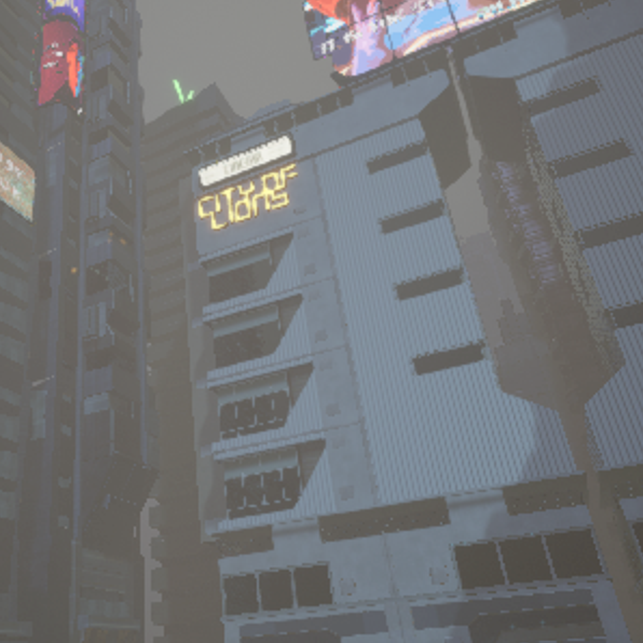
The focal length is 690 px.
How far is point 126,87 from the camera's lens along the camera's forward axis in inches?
2771

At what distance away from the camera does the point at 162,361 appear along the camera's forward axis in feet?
249

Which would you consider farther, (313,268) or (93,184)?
(93,184)

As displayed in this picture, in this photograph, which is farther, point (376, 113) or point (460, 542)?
point (376, 113)

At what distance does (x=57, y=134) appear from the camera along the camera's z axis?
204 feet

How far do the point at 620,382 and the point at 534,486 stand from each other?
817cm

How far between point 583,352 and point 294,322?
34.8 metres

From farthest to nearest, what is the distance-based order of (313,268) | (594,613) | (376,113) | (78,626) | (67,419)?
1. (376,113)
2. (313,268)
3. (67,419)
4. (78,626)
5. (594,613)

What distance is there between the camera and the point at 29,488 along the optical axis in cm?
4757

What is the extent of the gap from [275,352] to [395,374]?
380 inches

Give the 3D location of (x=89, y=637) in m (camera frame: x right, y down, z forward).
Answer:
(-15.91, 21.48, 45.28)

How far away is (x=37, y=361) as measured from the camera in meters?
52.0

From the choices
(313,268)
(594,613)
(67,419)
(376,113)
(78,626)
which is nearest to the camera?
(594,613)

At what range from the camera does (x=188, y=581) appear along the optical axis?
212 ft

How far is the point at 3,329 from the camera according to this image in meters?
50.1

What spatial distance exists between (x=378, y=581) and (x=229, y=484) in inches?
510

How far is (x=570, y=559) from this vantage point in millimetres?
43552

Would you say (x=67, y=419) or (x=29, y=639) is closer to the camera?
(x=29, y=639)

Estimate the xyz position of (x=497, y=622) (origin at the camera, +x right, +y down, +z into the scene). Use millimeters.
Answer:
(9679, 17419, 43136)

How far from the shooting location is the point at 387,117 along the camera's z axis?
197 ft

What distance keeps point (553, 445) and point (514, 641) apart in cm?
1167

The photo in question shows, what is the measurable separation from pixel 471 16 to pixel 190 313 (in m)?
35.0

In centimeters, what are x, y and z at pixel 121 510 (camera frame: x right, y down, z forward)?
(-1528, 1426, 5061)
